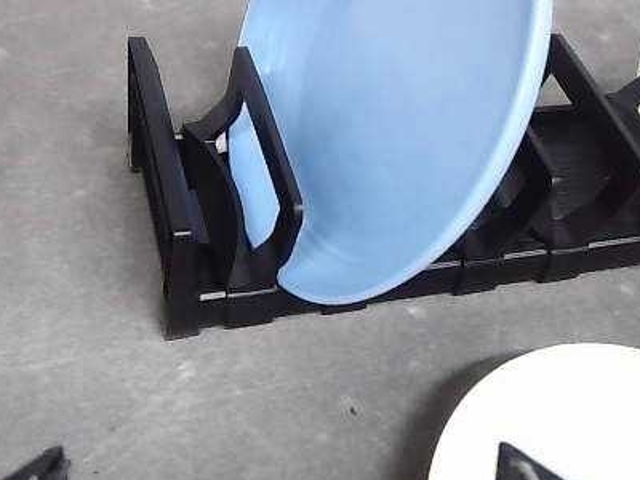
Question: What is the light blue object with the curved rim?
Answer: A blue plate

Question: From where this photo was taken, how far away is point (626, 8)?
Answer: 23.2 in.

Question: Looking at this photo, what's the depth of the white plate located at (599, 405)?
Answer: 13.9 in.

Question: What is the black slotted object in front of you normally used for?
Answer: It is used to hold plates or dishes upright.

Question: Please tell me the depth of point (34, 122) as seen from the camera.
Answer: 16.1 in.

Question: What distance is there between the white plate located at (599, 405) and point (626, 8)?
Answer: 14.3 in.

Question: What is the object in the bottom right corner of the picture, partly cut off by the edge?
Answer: A white plate

